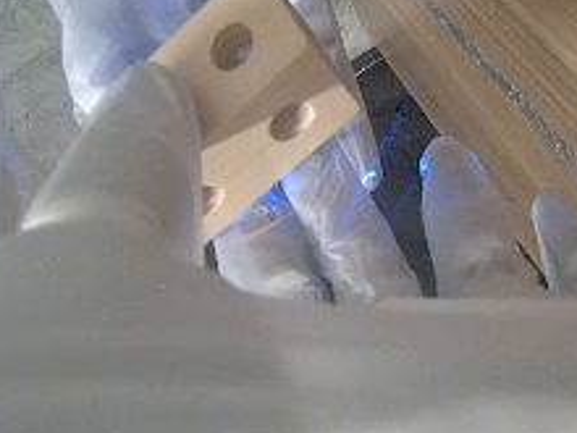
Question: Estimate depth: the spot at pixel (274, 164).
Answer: 154 millimeters

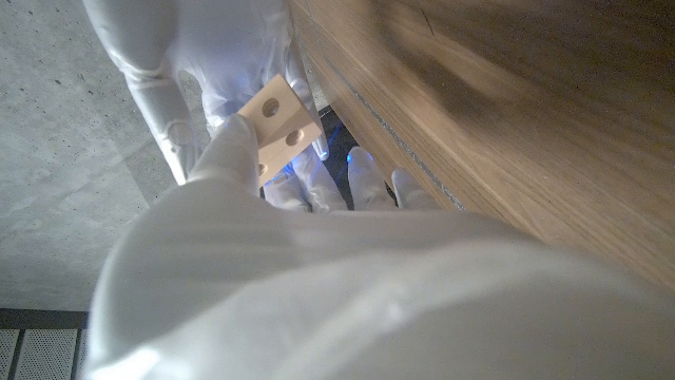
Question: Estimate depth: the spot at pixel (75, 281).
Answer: 1026 millimeters

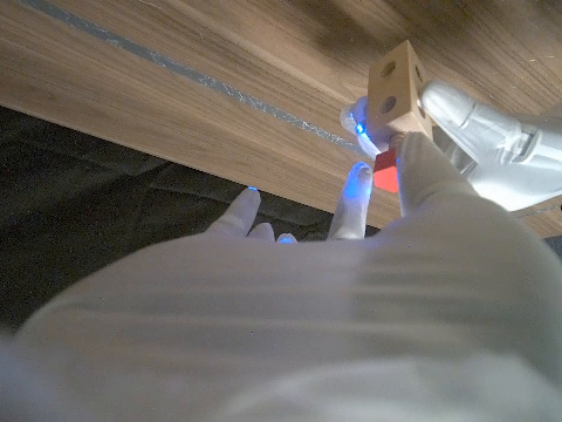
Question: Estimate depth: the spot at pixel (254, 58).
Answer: 335 millimeters

